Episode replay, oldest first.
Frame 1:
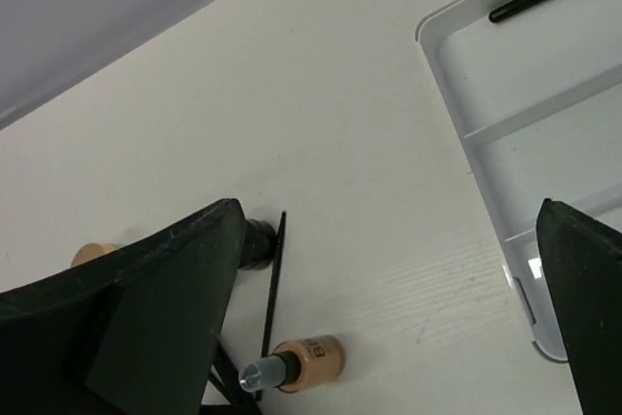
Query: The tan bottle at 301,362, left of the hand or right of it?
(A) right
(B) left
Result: (B)
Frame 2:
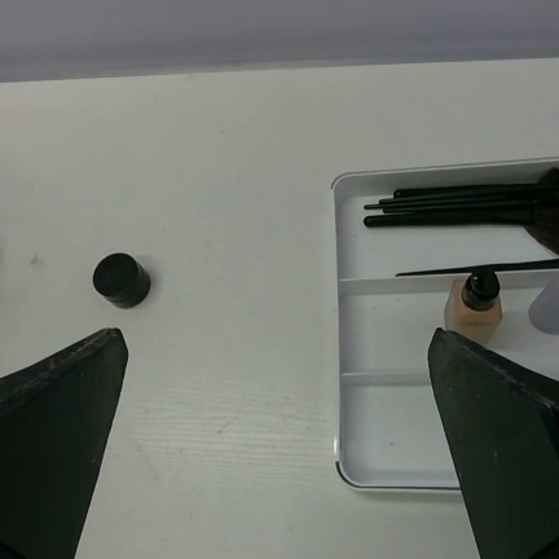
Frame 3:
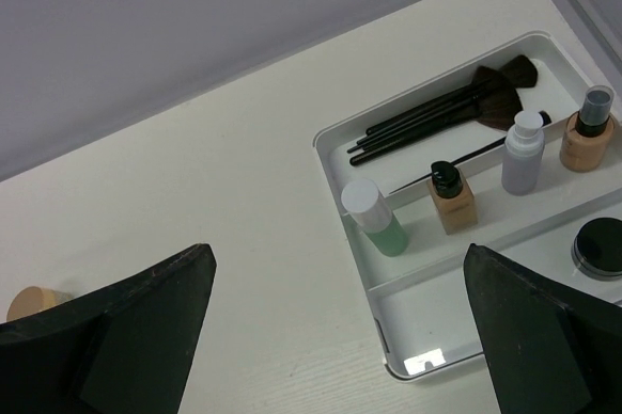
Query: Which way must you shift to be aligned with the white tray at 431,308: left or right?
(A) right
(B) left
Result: (A)
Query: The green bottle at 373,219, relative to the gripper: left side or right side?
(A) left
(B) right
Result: (B)
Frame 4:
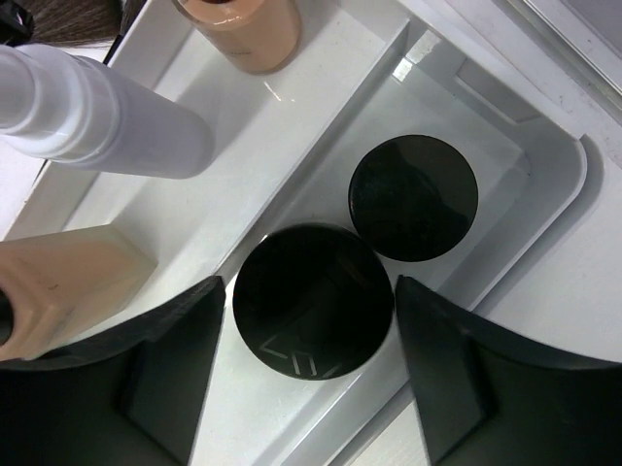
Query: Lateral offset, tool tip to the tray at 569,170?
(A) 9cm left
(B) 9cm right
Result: (B)
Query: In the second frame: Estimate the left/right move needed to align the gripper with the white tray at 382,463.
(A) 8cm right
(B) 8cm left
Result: (A)
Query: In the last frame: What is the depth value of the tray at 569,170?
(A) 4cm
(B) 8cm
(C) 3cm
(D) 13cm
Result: (D)
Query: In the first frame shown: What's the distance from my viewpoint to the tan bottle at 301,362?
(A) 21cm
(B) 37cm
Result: (B)
